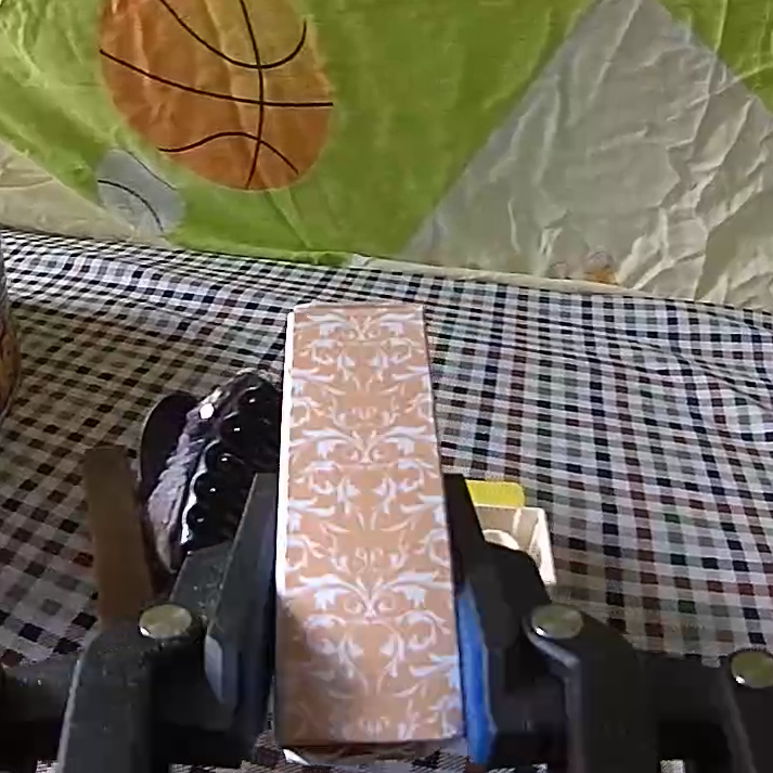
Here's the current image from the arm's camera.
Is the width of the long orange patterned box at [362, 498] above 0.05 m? No.
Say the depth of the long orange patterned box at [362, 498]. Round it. 10 cm.
